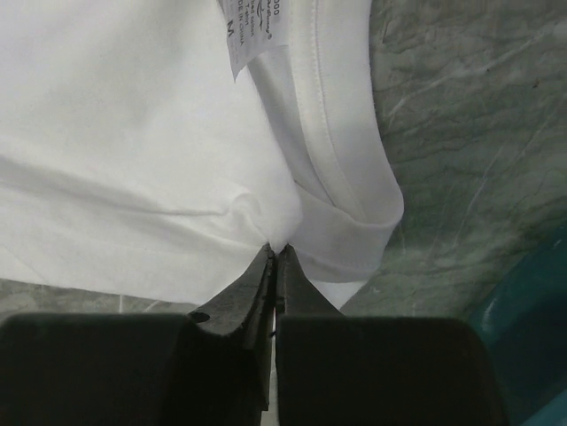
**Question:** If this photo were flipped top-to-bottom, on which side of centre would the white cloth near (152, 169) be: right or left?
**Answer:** Left.

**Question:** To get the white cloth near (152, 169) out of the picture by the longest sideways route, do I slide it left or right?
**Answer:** Right.

